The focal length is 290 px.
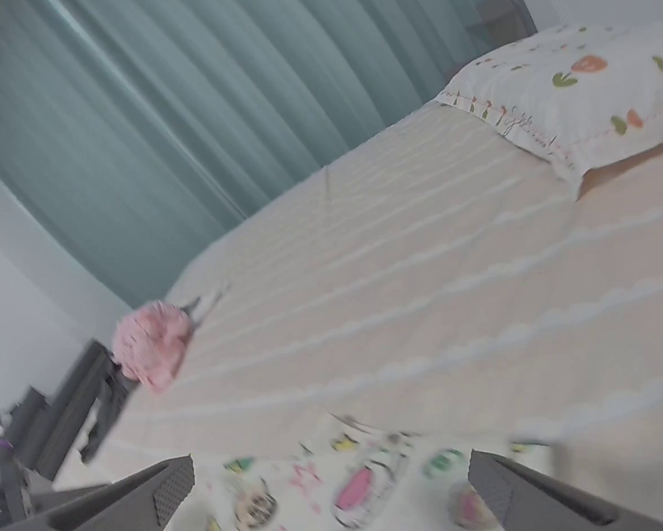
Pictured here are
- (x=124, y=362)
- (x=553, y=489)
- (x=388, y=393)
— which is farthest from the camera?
(x=124, y=362)

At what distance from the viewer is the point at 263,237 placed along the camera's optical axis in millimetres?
948

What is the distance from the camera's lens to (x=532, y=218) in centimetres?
28.4

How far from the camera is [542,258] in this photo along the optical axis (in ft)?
0.784

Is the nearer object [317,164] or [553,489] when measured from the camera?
[553,489]

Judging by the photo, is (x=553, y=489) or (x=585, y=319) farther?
(x=585, y=319)

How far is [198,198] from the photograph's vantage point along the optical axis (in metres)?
1.706

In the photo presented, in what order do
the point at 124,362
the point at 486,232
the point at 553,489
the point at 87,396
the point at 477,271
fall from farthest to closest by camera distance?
1. the point at 87,396
2. the point at 124,362
3. the point at 486,232
4. the point at 477,271
5. the point at 553,489

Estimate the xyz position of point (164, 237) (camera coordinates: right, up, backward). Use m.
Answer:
(-1.158, 0.227, -1.904)

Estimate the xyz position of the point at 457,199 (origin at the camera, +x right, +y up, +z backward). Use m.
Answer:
(0.178, 0.097, -0.403)

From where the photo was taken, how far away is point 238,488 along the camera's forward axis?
0.200 metres

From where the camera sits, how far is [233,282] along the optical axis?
779 millimetres

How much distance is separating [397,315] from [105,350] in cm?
276.5

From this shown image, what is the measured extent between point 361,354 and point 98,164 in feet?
7.163

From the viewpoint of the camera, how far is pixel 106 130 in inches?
57.85

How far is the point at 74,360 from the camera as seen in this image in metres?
2.009

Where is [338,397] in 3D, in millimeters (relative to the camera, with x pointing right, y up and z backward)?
(7, -127, -267)

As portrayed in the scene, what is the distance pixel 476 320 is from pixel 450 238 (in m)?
0.137

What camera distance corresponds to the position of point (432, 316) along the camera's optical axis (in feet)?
0.893

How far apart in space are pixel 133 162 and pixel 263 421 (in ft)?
6.279

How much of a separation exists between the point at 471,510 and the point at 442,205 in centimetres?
38.7

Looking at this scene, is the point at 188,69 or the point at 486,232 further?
the point at 188,69

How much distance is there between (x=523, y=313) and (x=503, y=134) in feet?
1.218
